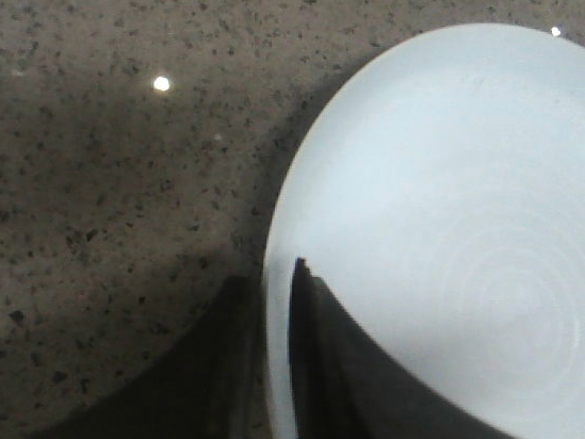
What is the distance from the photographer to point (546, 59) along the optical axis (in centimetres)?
18.0

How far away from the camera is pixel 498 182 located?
0.182 m

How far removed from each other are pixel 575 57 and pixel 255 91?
113 millimetres

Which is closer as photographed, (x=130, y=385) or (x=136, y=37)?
(x=130, y=385)

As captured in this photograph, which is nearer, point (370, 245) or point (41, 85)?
point (41, 85)

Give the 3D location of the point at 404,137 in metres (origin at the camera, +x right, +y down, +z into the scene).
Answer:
(0.036, -0.027, 0.170)

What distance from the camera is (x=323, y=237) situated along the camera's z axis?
0.511 ft

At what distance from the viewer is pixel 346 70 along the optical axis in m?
0.166

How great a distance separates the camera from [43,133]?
133mm

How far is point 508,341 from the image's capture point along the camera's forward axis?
0.169 m

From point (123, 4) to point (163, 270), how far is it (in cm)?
7.6

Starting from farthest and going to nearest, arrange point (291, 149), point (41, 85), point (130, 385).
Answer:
1. point (291, 149)
2. point (41, 85)
3. point (130, 385)

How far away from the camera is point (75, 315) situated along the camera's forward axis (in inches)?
5.11

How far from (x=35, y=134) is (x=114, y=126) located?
1.9 cm

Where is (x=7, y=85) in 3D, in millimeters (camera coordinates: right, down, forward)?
(-73, -34, 132)

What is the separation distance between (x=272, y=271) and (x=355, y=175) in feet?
0.138

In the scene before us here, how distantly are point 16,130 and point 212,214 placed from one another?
0.178 ft

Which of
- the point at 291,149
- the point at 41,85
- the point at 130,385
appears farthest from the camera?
the point at 291,149

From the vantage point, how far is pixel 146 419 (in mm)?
65

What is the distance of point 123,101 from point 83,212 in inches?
1.27

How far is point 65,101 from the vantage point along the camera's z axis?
136 millimetres

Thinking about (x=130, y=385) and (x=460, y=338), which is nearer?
(x=130, y=385)

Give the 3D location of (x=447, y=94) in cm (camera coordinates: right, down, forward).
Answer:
(5.2, -4.2, 17.6)
